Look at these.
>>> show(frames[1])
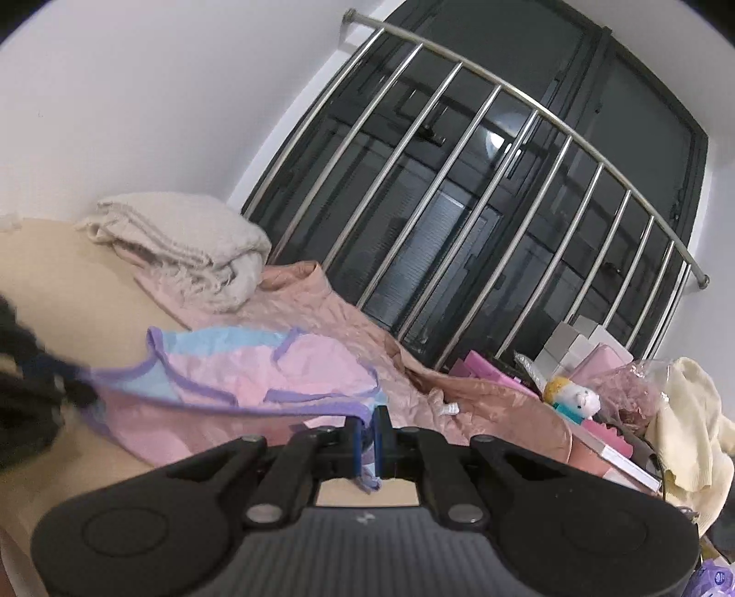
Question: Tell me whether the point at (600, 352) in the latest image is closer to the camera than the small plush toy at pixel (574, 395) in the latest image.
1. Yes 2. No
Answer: 2.

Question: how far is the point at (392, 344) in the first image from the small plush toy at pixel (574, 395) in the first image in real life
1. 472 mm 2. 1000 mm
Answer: 1.

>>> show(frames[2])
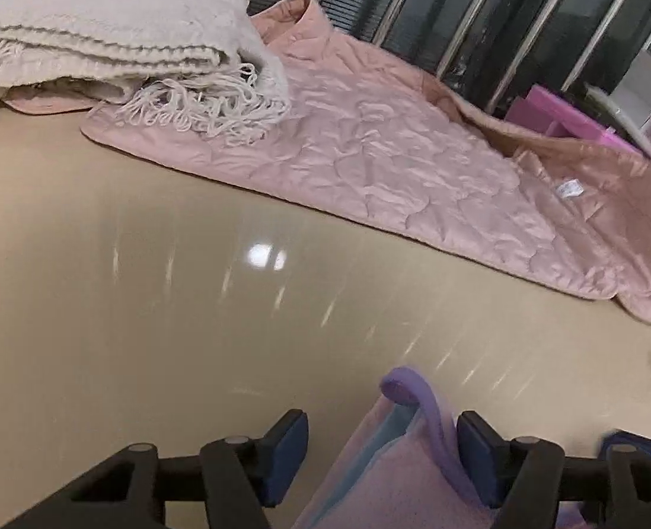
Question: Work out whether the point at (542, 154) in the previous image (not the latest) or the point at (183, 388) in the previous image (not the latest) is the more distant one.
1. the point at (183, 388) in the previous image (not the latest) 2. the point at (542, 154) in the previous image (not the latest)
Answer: 2.

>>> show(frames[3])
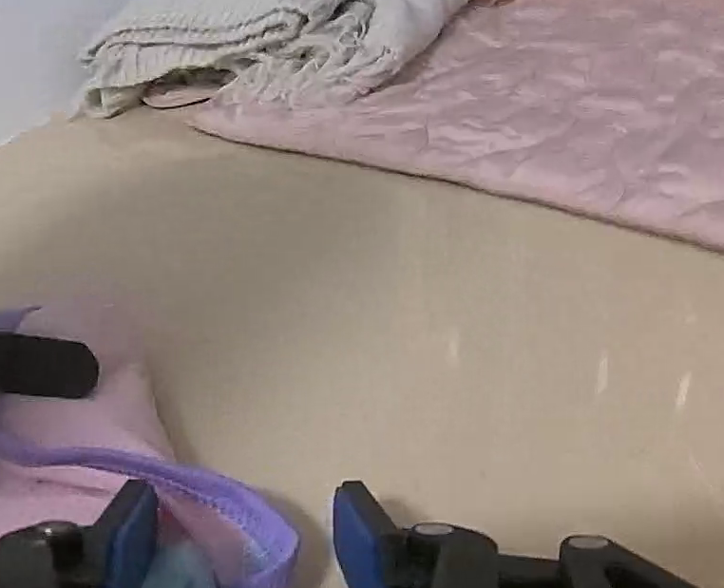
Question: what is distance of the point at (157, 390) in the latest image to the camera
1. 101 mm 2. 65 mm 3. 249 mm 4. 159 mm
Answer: 3.

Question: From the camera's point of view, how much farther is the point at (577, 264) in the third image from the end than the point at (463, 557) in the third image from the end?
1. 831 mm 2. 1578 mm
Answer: 1.

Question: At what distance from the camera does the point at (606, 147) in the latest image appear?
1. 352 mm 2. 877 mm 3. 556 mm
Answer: 1.

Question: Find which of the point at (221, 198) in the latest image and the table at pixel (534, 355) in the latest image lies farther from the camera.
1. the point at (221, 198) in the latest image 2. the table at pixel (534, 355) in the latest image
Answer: 1.

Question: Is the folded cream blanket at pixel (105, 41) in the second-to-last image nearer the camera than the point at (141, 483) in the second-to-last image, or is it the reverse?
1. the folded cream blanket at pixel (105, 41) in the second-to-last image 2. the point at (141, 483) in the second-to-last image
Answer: 2.

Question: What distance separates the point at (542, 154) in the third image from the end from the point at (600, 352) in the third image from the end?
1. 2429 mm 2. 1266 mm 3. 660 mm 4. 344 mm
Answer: 3.

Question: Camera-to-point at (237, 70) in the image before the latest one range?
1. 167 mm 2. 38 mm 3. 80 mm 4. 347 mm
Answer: 4.

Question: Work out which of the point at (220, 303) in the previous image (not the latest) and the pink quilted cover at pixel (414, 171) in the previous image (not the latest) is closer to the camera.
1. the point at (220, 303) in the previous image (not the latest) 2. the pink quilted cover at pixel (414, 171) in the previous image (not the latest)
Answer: 1.

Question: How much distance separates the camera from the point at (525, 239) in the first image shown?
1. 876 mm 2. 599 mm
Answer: 1.

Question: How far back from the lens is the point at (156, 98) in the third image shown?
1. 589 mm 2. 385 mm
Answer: 1.

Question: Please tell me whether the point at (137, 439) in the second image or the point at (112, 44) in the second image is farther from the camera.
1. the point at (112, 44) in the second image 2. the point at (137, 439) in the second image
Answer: 1.

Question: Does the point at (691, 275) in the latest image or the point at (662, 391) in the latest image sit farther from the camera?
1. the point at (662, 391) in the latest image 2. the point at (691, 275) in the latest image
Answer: 2.

